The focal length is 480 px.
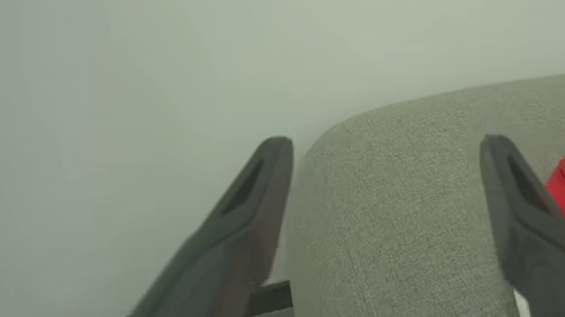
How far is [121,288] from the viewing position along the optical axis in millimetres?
635

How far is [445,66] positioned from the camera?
1.618 ft

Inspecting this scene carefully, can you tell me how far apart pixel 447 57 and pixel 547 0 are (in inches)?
4.96

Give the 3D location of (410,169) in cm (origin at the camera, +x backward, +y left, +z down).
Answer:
(-32.4, -8.8, 0.8)

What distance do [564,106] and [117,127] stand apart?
16.42 inches

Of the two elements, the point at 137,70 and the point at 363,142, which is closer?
the point at 363,142

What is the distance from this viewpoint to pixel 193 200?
22.47 inches

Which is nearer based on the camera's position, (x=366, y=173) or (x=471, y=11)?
(x=366, y=173)

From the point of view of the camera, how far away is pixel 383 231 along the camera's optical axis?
0.961 feet

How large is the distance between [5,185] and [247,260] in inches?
20.57

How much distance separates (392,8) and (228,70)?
172 mm

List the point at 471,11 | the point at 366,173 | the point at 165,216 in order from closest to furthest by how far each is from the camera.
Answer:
the point at 366,173
the point at 471,11
the point at 165,216

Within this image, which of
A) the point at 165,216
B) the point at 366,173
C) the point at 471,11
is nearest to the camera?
the point at 366,173

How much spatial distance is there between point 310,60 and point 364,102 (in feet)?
0.26

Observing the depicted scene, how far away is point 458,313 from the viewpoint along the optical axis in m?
0.23

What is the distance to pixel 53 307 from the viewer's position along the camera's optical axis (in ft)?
2.10

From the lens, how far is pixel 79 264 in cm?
60.7

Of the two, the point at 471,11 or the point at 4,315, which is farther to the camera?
the point at 4,315

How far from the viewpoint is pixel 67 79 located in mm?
480

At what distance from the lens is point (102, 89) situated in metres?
0.49

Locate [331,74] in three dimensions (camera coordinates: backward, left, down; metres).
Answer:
(-0.492, -0.050, -0.088)

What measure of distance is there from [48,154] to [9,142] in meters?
0.03

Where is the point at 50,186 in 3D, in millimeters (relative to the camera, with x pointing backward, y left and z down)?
(-545, 228, 28)
